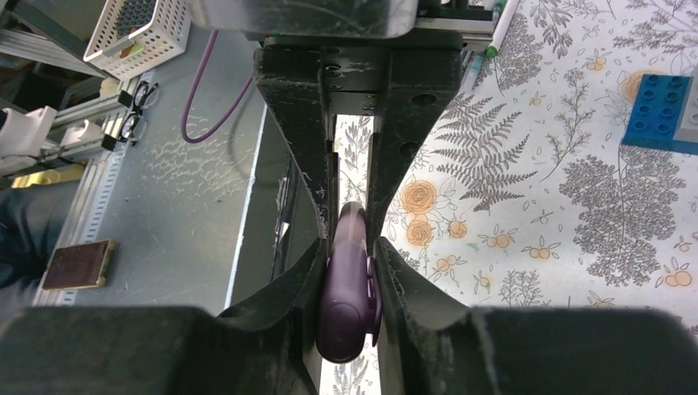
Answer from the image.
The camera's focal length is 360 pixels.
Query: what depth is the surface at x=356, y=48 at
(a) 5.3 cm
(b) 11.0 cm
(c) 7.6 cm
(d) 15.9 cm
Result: (b)
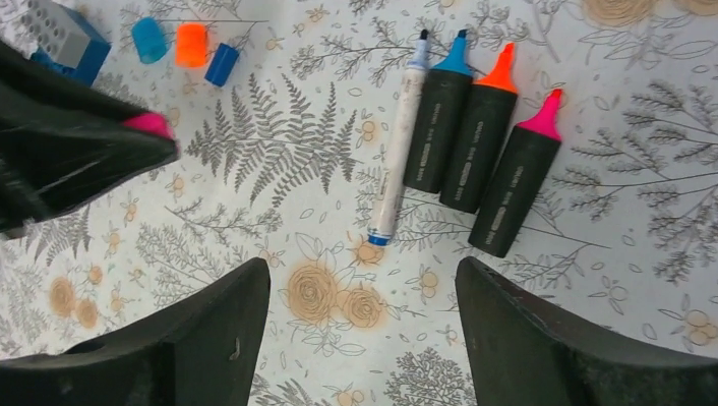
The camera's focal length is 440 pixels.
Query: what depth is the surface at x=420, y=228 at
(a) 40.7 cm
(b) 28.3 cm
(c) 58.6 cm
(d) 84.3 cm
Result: (b)
